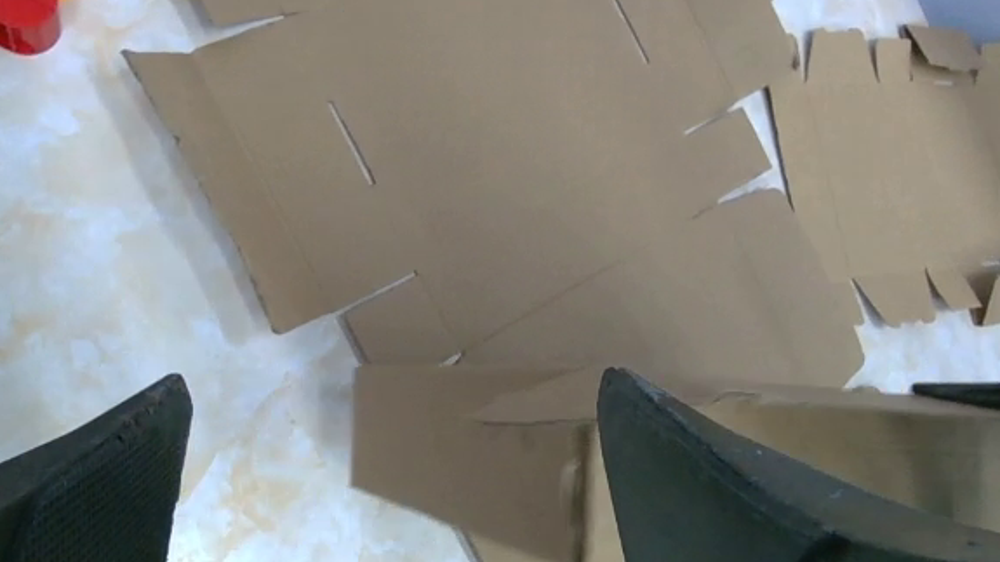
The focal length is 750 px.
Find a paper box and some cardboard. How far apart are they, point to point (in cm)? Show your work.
Paper box: at (465, 147), depth ~ 50.4 cm
Cardboard: at (920, 202), depth ~ 65.8 cm
Offset in the image plane ~ 41.8 cm
Depth offset = 65.8 - 50.4 = 15.4 cm
Total distance = sqrt(offset in the image plane**2 + depth offset**2) = sqrt(41.8**2 + 15.4**2) = 44.5 cm
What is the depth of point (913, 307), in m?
0.627
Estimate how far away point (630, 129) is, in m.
0.556
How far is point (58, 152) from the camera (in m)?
0.413
